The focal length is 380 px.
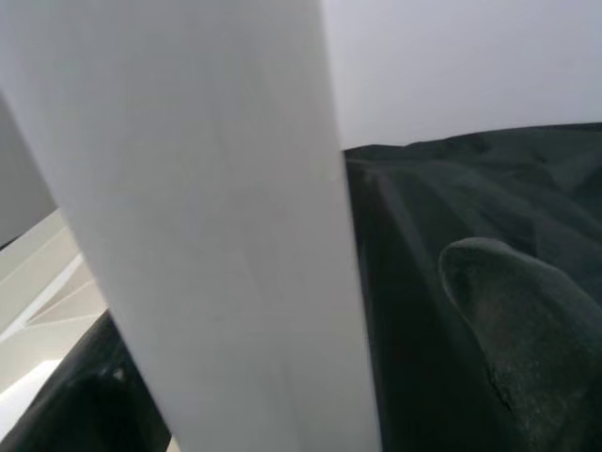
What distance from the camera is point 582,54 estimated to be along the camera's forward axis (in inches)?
16.06

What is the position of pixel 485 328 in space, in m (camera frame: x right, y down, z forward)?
(0.037, 0.022, 0.076)

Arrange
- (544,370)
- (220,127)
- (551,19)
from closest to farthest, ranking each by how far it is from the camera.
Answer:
1. (544,370)
2. (220,127)
3. (551,19)

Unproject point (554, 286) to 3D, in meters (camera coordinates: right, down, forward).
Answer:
(0.048, 0.012, 0.072)

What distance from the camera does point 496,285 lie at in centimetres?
7.8

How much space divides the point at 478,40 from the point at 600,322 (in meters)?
0.452

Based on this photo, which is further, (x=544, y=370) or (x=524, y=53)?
(x=524, y=53)

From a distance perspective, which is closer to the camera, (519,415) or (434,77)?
(519,415)

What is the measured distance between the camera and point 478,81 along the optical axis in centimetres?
44.3

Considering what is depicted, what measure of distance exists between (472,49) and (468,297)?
438mm

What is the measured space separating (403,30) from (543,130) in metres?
0.201

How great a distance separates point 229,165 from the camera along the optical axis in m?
0.089

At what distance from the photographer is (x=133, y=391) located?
6.3cm

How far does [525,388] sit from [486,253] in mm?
29

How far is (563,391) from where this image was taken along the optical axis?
2.39 inches

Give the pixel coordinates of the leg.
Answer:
[227,234]

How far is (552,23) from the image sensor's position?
402mm

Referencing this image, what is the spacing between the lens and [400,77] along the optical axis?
17.99 inches
